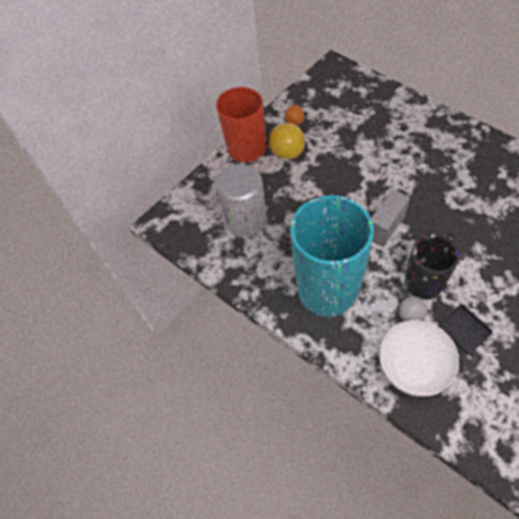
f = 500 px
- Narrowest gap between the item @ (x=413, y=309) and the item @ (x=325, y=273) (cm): 6.7 centimetres
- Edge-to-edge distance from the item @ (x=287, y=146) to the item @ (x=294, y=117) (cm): 3.1 centimetres
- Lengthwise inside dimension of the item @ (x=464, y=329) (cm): 6.1 centimetres
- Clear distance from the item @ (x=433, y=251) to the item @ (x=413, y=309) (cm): 1.2 centimetres
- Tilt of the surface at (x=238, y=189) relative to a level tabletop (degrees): 2 degrees
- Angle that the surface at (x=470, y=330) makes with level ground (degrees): 0 degrees
